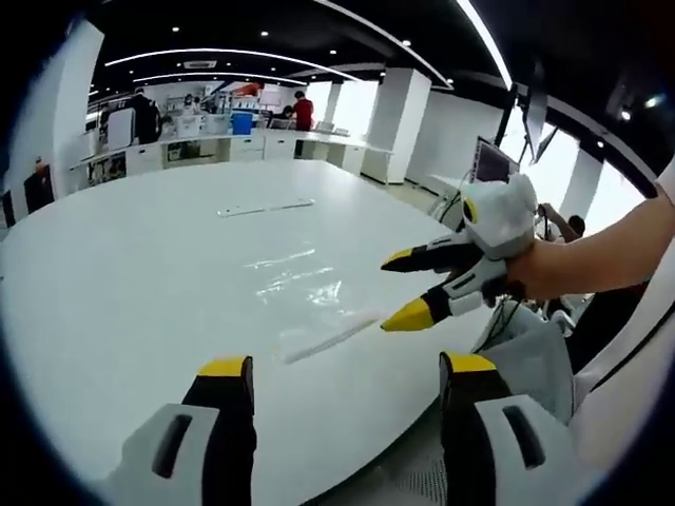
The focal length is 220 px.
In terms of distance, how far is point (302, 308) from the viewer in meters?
0.331

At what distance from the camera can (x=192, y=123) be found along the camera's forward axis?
5.054 ft

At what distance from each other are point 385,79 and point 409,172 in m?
2.290

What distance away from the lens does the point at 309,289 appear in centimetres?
37.0

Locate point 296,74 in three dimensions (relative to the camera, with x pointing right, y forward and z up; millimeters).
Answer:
(-1450, 5143, 5556)

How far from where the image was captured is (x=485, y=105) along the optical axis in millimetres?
3199

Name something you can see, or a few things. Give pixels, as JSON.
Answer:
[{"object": "clear plastic zip bag", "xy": [311, 306]}, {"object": "white table", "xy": [137, 274]}]

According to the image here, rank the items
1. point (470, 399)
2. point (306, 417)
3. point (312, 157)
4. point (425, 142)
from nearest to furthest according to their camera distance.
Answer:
point (470, 399) < point (306, 417) < point (312, 157) < point (425, 142)

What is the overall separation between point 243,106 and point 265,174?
6.178 metres

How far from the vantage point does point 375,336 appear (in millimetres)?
315

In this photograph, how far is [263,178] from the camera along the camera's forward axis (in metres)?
0.792

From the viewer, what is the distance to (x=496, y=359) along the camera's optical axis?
0.249 metres

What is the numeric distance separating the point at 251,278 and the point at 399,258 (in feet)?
0.805

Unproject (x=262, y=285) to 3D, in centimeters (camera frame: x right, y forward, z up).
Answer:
(-13.5, 35.0, -5.1)

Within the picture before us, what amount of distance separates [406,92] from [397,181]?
1915 millimetres

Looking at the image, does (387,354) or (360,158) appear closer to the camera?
(387,354)

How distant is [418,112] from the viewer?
369.3cm

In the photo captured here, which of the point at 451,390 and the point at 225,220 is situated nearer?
the point at 451,390
